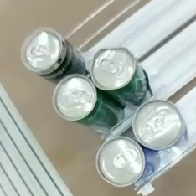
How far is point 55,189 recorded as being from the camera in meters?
0.616

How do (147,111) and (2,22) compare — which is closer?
(147,111)

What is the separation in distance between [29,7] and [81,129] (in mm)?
258

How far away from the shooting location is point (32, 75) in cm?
52.0

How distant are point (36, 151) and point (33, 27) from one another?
0.269m

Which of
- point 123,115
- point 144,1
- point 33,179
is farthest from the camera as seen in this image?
point 33,179

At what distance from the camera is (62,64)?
0.353 m

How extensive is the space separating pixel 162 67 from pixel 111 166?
20.1 cm

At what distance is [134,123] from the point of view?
0.305m

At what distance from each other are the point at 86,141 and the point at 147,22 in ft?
0.685

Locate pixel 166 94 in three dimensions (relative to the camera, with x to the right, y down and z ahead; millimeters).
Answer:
(99, -7, 436)

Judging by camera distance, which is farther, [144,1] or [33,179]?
[33,179]

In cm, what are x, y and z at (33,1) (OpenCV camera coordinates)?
(-12.3, -18.7, 55.7)

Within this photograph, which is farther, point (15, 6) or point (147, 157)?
point (15, 6)

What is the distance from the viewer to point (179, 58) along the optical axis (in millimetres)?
442

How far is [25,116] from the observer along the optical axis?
1.668ft

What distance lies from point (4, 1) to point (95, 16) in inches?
8.08

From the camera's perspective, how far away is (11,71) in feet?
1.758

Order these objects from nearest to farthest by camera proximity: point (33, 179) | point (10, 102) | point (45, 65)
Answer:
point (45, 65), point (33, 179), point (10, 102)

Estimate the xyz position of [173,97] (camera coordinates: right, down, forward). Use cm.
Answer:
(11.0, -0.2, 43.4)

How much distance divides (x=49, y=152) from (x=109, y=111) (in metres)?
0.165

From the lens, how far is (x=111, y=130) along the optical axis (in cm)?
43.0

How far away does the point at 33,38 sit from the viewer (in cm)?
36.3
